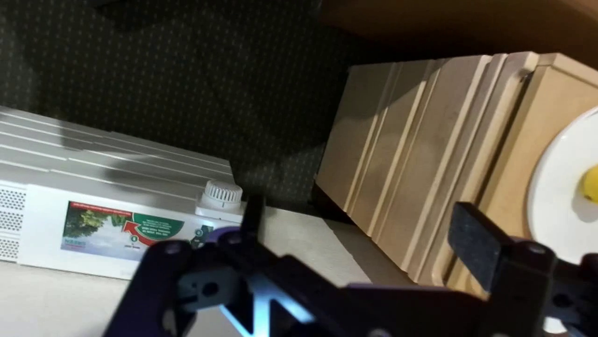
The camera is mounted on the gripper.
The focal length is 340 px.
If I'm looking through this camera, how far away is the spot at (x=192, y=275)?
4.1 in
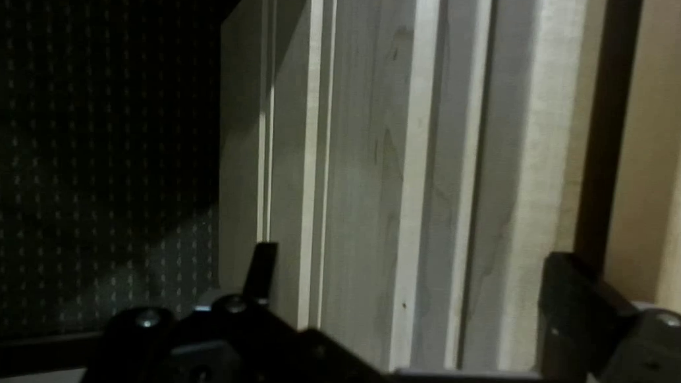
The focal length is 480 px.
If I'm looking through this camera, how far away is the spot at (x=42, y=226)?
29.5 in
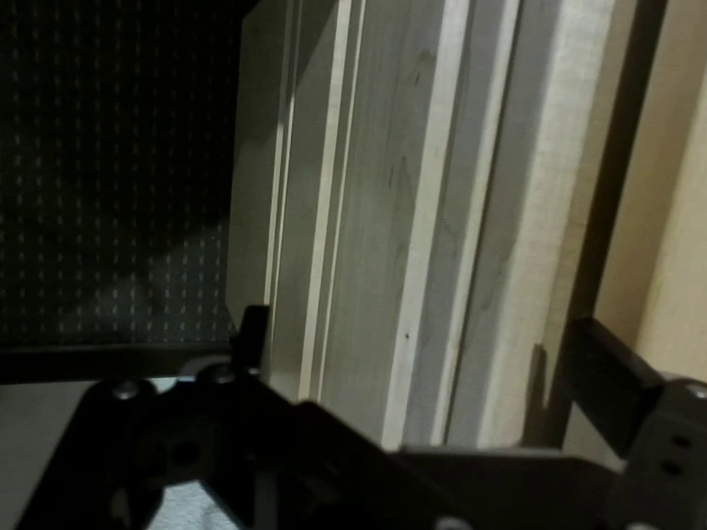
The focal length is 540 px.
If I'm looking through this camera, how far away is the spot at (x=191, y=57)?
31.2 in
